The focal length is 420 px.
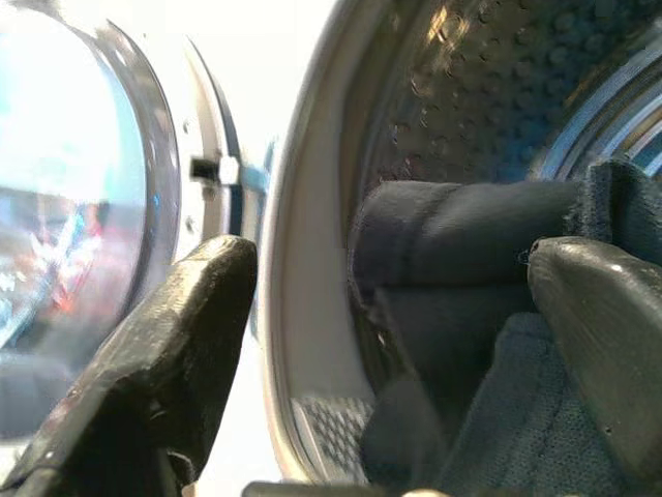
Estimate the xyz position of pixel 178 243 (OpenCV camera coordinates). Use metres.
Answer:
(-0.117, 0.002, 0.311)

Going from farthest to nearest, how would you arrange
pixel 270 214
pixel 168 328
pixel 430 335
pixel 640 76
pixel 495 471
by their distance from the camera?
pixel 640 76
pixel 270 214
pixel 430 335
pixel 495 471
pixel 168 328

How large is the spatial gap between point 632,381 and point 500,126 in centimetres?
45.9

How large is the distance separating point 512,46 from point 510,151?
0.408ft

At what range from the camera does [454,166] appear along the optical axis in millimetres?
474

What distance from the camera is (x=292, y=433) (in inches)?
10.52

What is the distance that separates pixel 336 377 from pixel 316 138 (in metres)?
0.18

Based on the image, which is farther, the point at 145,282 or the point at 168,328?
the point at 145,282

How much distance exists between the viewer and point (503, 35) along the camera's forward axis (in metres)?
0.41

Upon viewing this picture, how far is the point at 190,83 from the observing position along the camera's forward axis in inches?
12.47

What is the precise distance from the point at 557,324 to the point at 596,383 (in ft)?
0.05

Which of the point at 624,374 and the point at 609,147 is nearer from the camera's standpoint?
the point at 624,374

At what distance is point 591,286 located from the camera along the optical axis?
0.253ft

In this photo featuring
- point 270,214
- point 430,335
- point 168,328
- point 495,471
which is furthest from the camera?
point 270,214

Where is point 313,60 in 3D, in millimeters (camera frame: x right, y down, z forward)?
(-12, -107, 245)

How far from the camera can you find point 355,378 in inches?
12.83

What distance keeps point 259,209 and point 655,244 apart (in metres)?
0.27

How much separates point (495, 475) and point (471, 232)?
0.06m

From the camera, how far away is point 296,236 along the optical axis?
29.3 cm

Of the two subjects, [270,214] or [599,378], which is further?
[270,214]

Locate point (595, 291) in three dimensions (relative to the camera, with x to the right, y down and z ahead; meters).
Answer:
(0.048, 0.009, 0.076)

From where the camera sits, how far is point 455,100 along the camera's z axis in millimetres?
440

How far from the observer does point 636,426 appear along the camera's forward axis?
0.226ft
